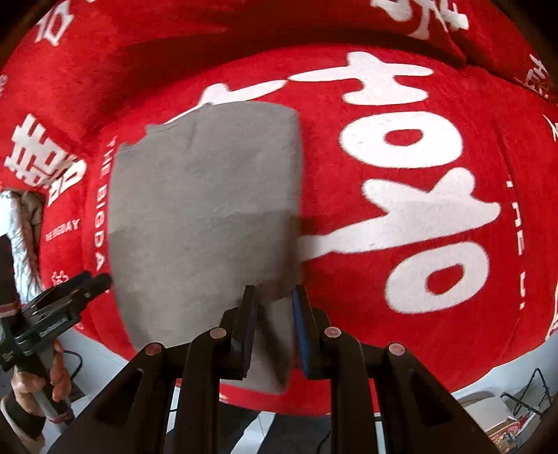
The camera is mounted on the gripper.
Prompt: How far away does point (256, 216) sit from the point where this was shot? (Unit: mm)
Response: 157

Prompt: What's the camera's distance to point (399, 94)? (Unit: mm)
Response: 159

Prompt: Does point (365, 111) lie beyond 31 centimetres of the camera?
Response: nope

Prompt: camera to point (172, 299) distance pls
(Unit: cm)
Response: 16.0

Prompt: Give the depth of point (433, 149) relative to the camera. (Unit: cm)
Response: 15.1

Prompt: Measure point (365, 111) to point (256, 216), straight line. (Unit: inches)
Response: 5.9

